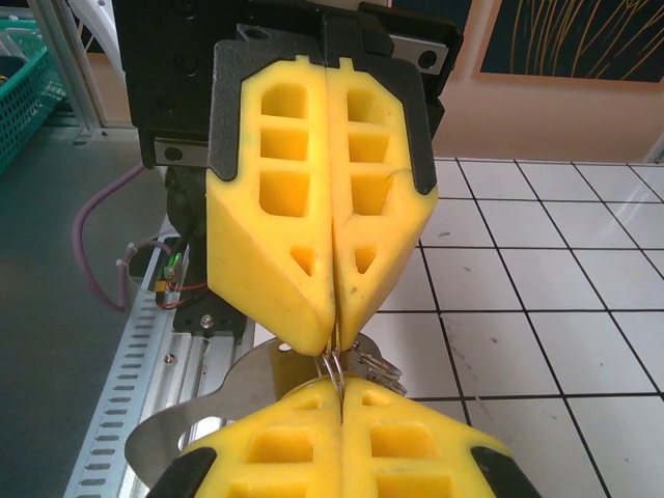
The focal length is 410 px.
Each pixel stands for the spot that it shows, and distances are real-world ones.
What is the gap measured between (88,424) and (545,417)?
0.403 metres

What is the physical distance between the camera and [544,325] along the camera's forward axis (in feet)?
1.462

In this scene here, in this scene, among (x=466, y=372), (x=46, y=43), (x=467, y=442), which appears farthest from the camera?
(x=46, y=43)

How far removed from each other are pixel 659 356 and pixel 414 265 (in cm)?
27.1

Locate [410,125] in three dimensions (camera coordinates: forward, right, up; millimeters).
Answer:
(98, 19, 31)

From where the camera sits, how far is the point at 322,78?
9.7 centimetres

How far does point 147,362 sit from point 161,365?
0.55 inches

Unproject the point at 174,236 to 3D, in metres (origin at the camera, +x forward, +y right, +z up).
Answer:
(0.506, -0.194, 0.021)

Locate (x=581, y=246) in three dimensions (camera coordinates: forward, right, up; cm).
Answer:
(53.9, 33.1, 0.9)

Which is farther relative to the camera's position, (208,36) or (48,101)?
(48,101)

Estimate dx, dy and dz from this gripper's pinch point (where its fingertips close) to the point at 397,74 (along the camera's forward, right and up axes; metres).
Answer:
(0.010, 0.015, 0.080)

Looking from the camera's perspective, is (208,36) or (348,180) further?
(208,36)

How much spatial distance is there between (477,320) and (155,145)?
0.393m

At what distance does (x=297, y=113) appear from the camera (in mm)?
97

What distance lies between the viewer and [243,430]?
0.069 meters

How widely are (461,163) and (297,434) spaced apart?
65.3cm

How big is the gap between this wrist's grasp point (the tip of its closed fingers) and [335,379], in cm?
1.0

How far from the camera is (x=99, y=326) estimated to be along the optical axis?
16.13 inches

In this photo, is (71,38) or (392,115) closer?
(392,115)

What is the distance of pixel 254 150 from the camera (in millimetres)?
84

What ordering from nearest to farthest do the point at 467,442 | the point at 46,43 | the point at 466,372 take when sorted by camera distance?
1. the point at 467,442
2. the point at 466,372
3. the point at 46,43

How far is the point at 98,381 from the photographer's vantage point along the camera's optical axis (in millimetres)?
370

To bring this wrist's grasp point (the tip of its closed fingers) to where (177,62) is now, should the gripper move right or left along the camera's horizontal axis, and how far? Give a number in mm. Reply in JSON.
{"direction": "left", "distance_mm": 44}

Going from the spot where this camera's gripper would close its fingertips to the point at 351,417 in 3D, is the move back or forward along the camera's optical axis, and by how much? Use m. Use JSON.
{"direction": "back", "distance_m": 0.021}

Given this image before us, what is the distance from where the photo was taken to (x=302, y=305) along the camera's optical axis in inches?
3.08

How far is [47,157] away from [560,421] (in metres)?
0.734

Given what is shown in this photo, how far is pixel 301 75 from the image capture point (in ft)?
0.312
